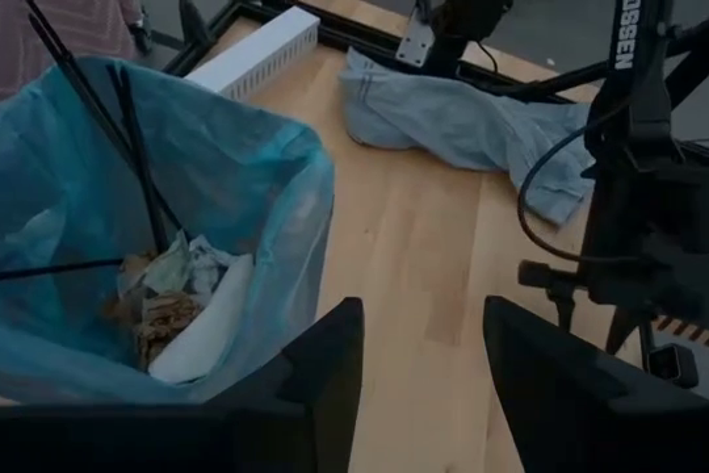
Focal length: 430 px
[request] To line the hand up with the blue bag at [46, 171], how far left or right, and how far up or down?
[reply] 9.2 inches left, 0.2 inches up
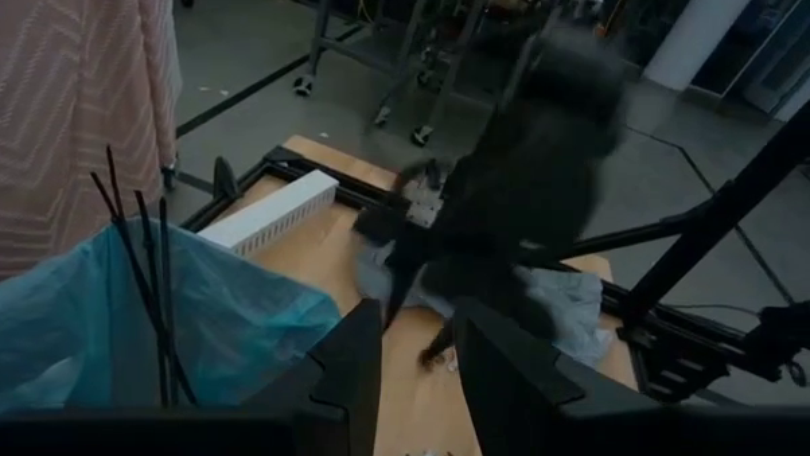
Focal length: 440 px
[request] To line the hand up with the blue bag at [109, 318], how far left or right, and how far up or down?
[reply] 8.5 inches left, 4.3 inches down
